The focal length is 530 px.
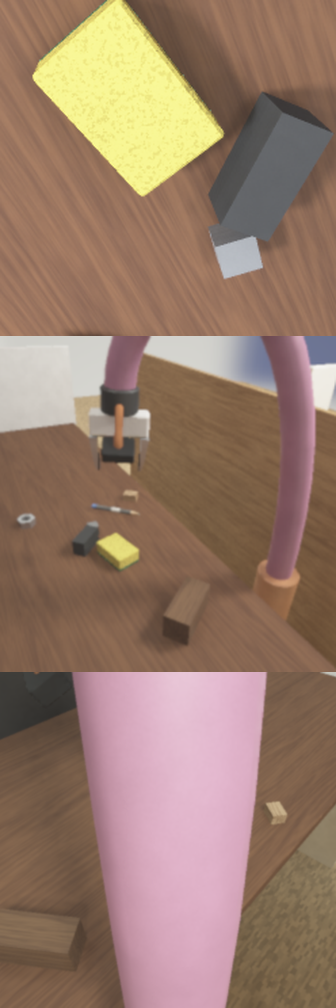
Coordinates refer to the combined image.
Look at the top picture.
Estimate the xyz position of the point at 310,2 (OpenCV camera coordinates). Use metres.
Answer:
(0.076, -0.087, 0.297)

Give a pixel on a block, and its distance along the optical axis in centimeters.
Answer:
[267, 166], 28.9 centimeters

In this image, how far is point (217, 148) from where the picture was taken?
32.5 cm

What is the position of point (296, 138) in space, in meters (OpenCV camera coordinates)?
(0.067, -0.014, 0.285)

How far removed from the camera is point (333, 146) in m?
0.334

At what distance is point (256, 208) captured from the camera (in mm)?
299

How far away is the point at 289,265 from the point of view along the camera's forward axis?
1.202 feet

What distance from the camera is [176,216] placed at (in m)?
0.341

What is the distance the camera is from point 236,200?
29.5 cm

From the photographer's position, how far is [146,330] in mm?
376

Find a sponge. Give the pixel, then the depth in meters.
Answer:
(127,96), 0.270 meters

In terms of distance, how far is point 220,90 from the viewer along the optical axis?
31.0 cm
